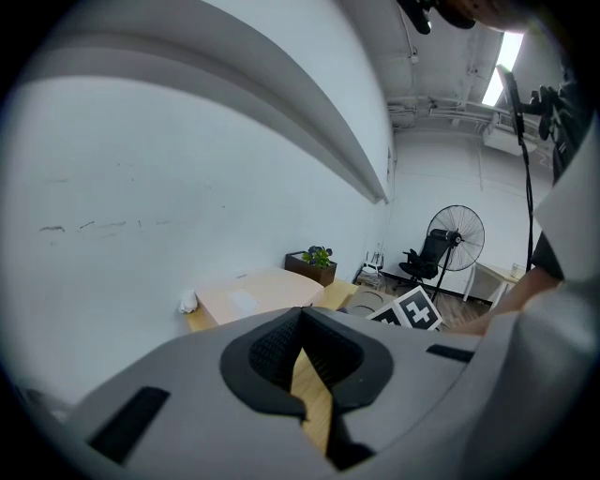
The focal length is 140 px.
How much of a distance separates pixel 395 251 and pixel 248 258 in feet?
9.059

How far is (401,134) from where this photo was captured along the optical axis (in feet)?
6.933

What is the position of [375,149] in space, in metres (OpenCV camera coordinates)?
(0.641, -0.782, 1.005)

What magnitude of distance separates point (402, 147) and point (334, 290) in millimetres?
3227

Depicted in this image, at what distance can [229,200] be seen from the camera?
39.0 centimetres

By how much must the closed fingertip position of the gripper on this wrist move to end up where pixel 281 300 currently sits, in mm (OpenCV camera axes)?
(-59, 108, 253)

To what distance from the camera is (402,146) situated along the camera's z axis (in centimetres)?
215.3

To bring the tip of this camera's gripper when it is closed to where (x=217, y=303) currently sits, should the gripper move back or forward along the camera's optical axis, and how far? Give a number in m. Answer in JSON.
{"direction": "forward", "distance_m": 0.195}

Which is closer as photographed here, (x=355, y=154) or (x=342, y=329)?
(x=342, y=329)

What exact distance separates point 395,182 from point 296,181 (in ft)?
8.777

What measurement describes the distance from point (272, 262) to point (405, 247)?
268.9 centimetres

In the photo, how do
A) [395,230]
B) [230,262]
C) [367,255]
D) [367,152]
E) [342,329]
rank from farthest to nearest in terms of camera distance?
[395,230]
[367,255]
[367,152]
[230,262]
[342,329]

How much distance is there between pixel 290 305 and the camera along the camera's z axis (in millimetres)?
349

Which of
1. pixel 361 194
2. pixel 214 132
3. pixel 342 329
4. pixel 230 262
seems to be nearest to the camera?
pixel 342 329

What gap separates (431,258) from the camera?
1796 millimetres

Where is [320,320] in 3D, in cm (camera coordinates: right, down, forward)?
(1.3, 5.2, 8.5)

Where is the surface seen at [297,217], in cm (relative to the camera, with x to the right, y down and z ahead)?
(-1.3, -11.2, 65.6)

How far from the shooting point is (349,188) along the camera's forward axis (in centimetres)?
108.8

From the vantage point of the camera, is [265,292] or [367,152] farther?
[367,152]

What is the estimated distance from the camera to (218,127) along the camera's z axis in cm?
30.2

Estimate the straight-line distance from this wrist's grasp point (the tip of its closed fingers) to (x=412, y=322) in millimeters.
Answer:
142

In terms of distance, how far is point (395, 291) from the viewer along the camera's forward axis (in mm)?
2012

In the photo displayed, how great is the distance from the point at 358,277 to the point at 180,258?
190.8 centimetres

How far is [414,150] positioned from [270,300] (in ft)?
11.295

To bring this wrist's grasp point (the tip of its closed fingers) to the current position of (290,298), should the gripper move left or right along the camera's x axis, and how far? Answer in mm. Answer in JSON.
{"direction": "left", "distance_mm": 37}

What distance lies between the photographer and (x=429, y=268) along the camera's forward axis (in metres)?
1.728

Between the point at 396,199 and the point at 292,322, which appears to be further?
the point at 396,199
